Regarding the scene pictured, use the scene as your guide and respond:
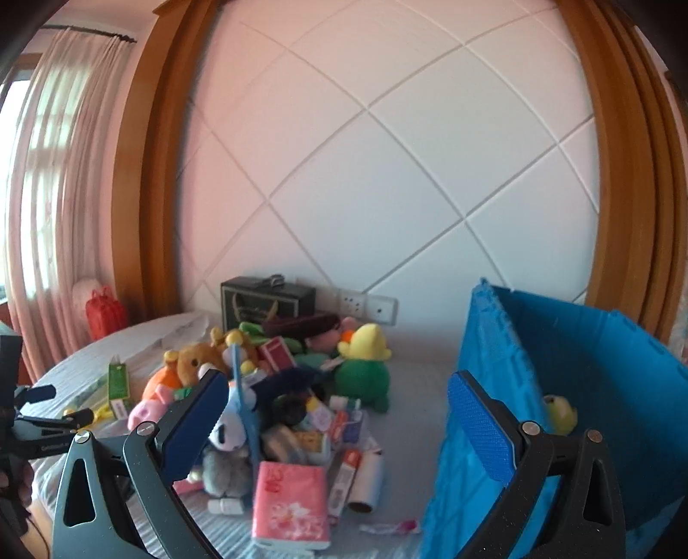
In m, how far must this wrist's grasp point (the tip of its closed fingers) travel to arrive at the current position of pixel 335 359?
0.46

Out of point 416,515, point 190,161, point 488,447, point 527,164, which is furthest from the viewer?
point 190,161

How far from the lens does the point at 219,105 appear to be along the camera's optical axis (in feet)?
2.37

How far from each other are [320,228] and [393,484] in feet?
2.19

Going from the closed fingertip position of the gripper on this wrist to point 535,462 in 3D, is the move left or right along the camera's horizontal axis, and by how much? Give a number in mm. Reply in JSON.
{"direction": "right", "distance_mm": 53}

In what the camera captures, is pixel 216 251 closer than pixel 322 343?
No

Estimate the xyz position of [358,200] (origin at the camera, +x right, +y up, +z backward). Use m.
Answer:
(0.055, 0.261, -0.709)

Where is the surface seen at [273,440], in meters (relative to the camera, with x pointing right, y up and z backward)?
(-0.098, -0.218, -0.342)

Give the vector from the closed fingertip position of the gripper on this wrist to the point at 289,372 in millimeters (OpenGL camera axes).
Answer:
(-96, -114, -359)

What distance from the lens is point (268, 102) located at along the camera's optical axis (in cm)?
68.5

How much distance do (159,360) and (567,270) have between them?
3.962 ft

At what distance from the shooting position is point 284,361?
505 millimetres

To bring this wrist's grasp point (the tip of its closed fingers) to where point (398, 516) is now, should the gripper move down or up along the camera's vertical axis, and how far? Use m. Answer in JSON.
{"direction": "down", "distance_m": 0.297}

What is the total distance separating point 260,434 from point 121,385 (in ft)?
1.11

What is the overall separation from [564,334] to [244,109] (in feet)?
3.79

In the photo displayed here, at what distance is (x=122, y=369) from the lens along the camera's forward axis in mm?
439

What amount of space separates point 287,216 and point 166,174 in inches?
21.34

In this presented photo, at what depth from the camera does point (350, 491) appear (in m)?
0.31

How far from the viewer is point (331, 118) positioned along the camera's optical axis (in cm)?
65.8

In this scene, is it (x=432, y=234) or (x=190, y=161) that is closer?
(x=432, y=234)

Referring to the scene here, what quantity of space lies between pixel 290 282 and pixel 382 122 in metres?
0.56

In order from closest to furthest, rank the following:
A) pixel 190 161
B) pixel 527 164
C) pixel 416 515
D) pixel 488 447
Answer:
pixel 488 447, pixel 416 515, pixel 527 164, pixel 190 161

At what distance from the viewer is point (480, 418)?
7.9cm

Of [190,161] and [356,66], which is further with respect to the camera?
[190,161]

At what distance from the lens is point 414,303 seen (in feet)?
2.44

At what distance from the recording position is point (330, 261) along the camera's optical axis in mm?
778

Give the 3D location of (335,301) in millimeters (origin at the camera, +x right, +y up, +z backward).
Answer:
(-11, -24, -803)
